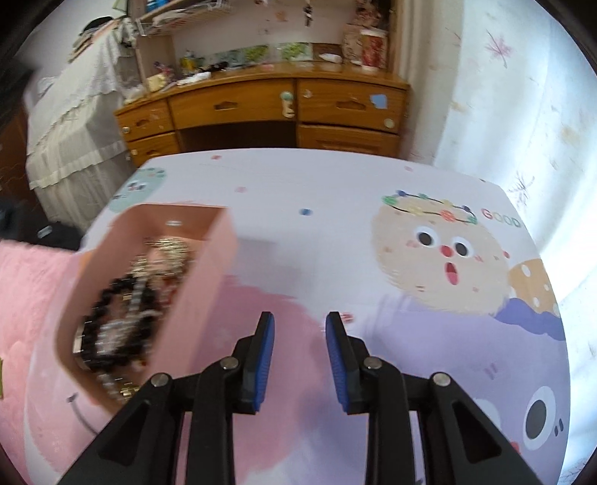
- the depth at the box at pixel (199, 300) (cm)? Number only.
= 15.6
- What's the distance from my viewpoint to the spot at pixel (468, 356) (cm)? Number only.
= 13.5
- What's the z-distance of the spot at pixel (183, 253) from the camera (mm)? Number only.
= 210
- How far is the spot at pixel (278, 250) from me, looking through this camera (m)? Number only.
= 0.215
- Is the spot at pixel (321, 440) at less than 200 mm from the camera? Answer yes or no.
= yes
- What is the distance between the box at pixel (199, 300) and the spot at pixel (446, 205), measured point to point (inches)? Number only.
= 11.5
